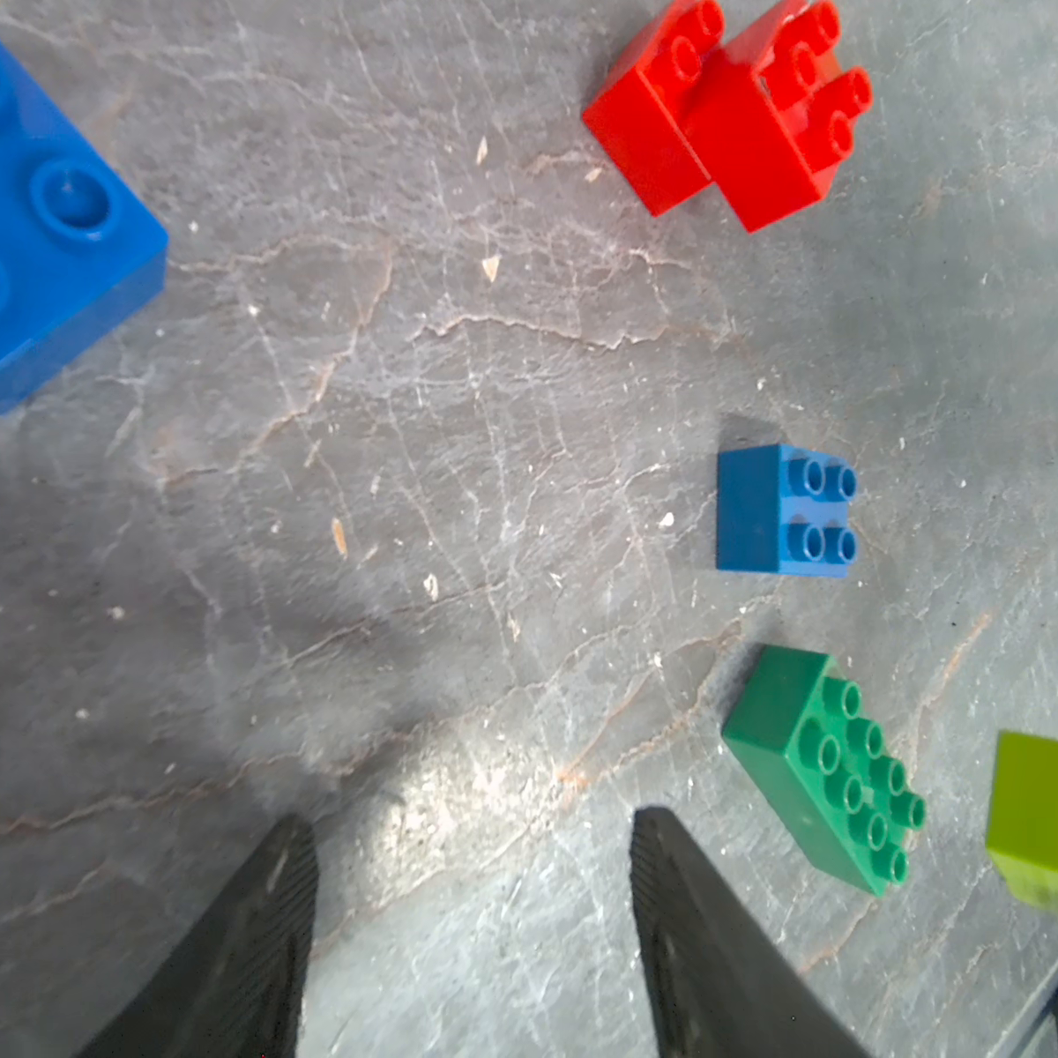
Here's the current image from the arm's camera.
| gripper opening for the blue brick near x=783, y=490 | 4 centimeters |
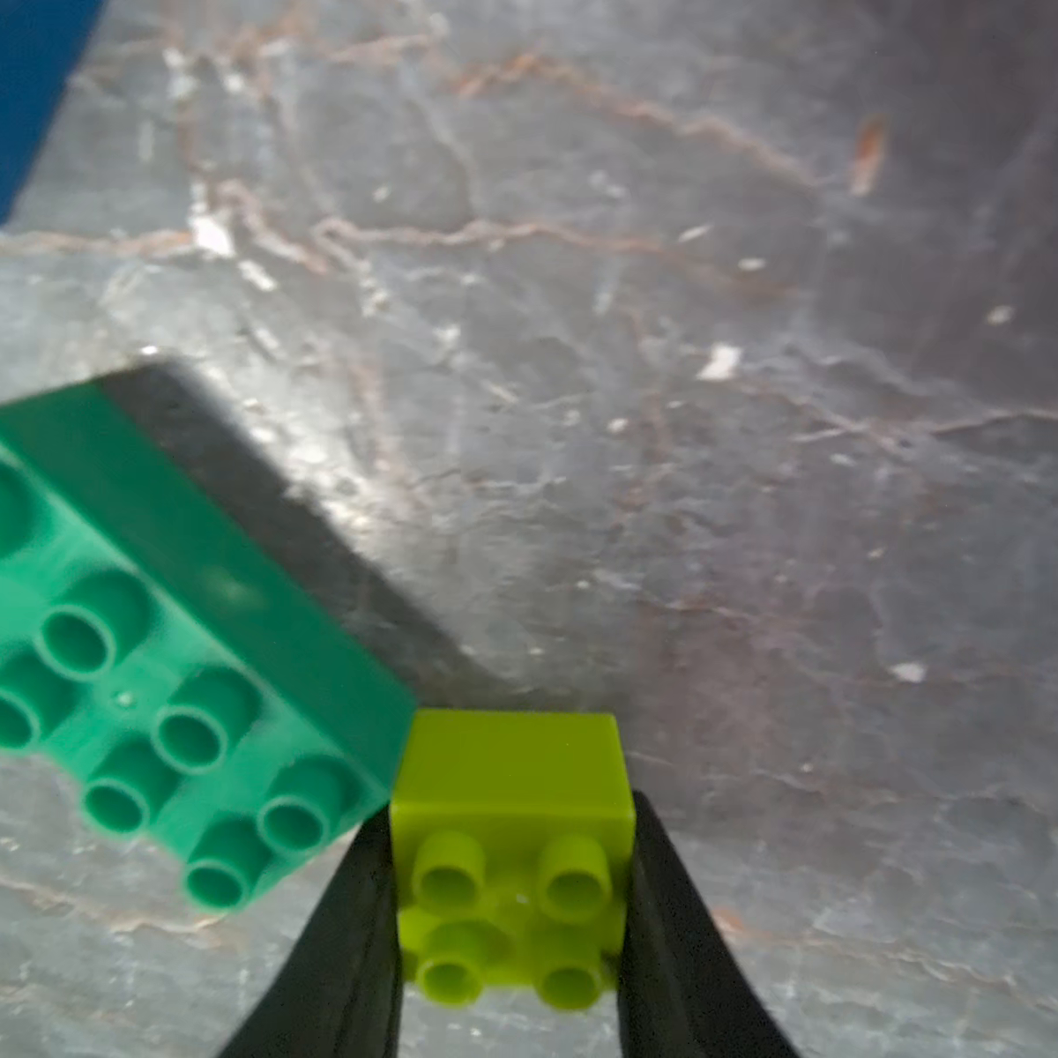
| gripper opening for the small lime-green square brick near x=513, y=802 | 3 centimeters |
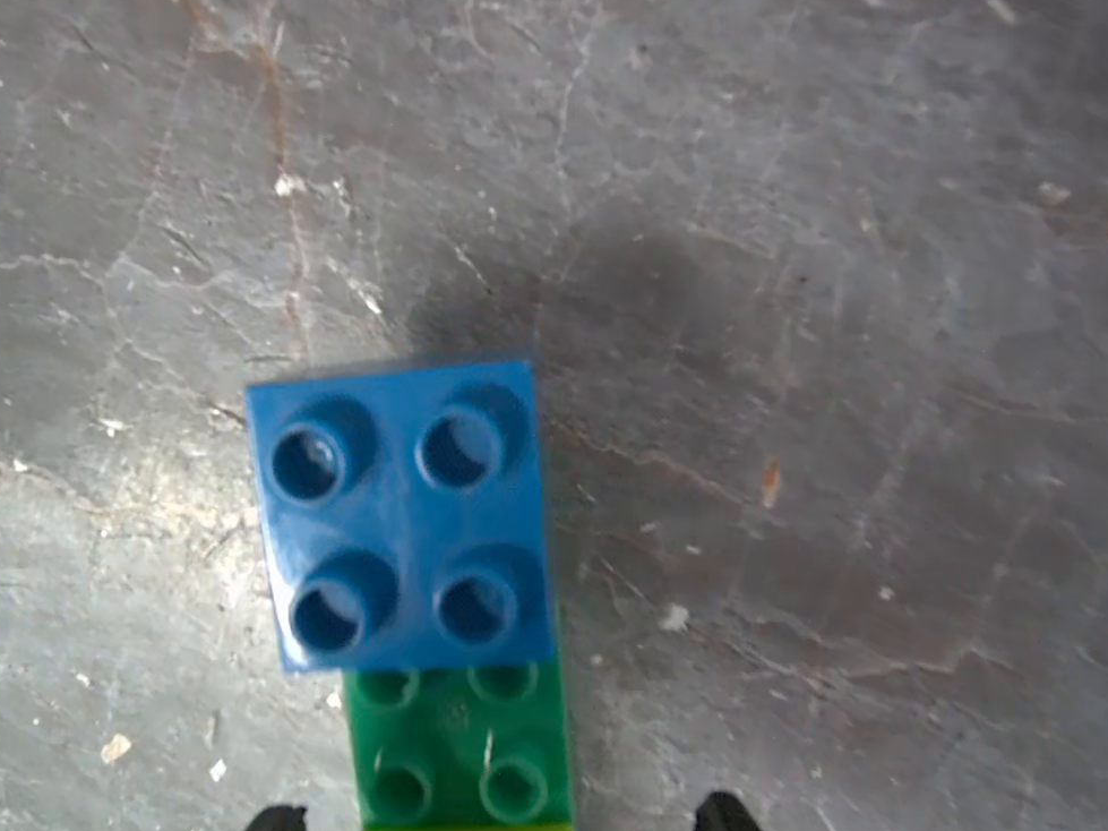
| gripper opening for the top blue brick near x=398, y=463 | 3 centimeters |
